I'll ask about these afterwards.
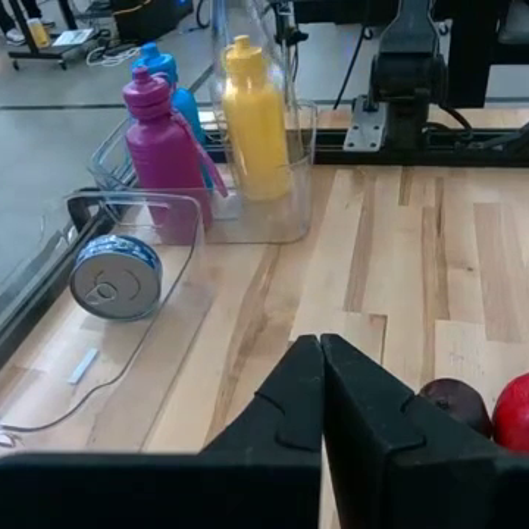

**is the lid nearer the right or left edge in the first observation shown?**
left

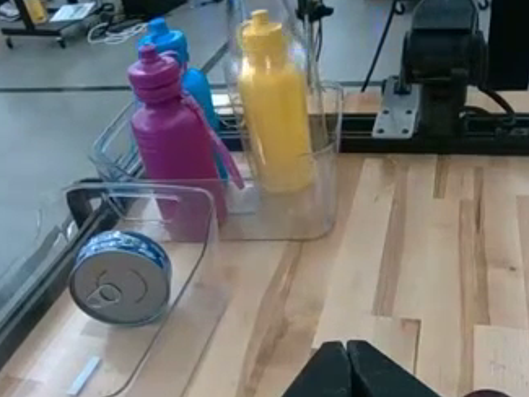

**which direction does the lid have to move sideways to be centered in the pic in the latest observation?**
right

